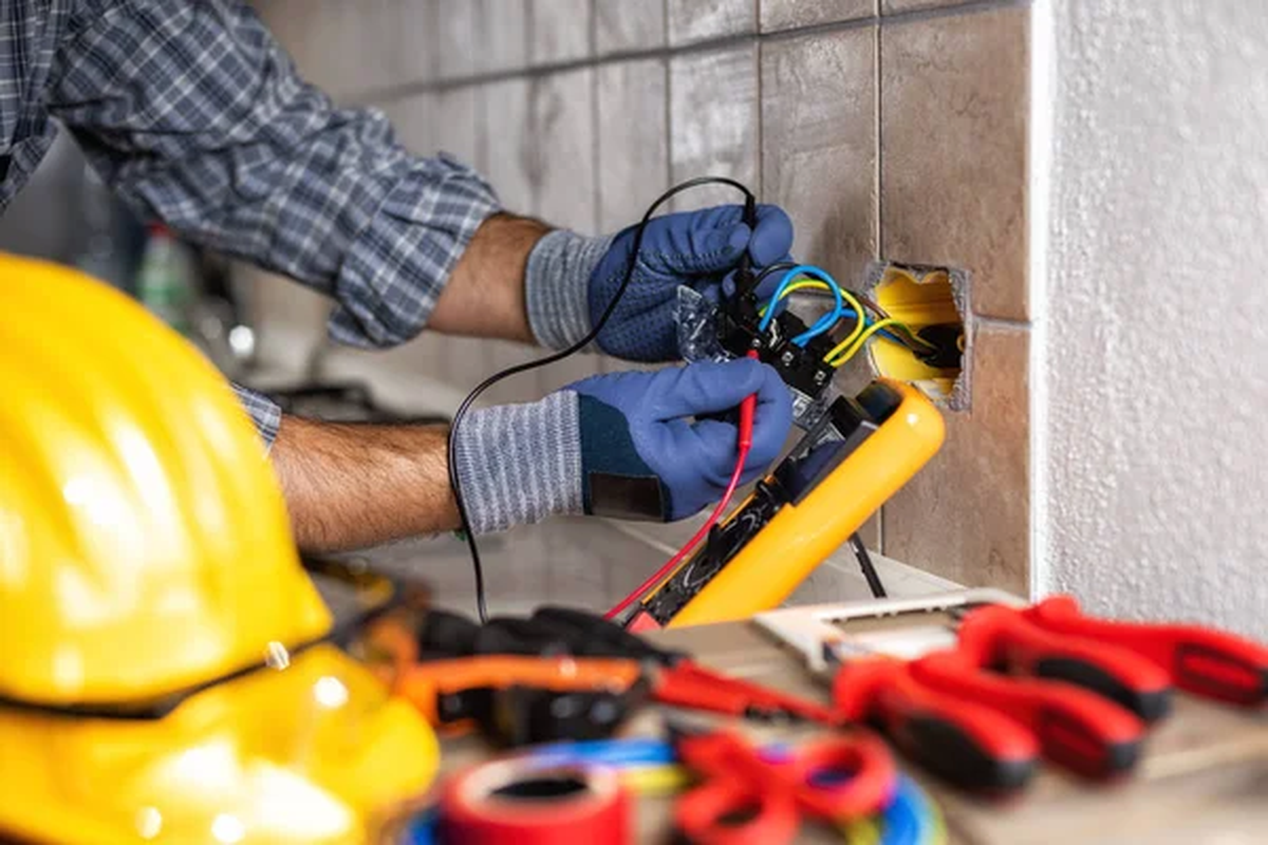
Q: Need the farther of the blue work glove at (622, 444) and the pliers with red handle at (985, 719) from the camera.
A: The blue work glove is the farther one.
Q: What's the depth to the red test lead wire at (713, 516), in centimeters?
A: Estimated at 108.8 centimeters.
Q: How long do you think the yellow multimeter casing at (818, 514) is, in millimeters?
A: 177 millimeters, roughly.
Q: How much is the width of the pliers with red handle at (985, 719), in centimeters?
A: 5.3 centimeters wide.
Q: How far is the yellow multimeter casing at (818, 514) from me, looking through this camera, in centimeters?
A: Around 103.1 centimeters.
